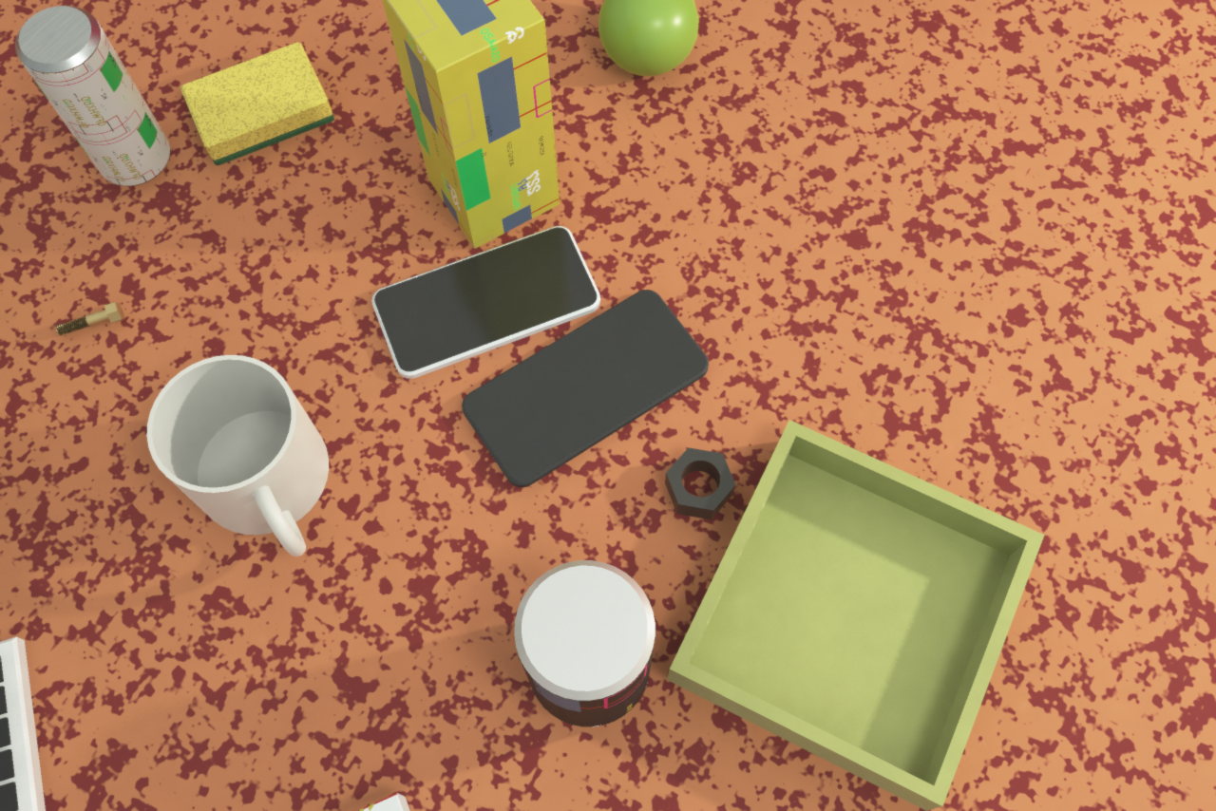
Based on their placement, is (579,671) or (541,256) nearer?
(579,671)

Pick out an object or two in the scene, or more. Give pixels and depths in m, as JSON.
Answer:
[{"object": "phone", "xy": [484, 301], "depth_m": 0.800}, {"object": "tray", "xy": [859, 614], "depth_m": 0.720}]

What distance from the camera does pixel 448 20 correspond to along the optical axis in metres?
0.66

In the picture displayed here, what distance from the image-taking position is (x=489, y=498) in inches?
29.69

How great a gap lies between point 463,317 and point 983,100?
42.1 centimetres

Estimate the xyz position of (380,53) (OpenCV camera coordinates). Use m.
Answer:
(-0.174, -0.268, 0.893)

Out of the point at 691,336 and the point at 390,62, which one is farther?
the point at 390,62

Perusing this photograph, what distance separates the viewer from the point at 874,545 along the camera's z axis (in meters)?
0.74

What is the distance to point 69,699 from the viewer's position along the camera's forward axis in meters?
0.71

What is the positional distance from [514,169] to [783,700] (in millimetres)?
378

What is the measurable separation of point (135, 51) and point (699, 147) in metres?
0.44

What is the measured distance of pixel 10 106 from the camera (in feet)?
2.87

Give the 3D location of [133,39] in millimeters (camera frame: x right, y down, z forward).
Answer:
(-365, -281, 899)

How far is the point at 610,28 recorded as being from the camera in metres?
0.84

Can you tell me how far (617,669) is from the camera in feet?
1.98

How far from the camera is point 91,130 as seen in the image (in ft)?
2.56

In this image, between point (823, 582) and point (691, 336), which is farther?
point (691, 336)

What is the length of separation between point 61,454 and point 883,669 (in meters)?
0.54
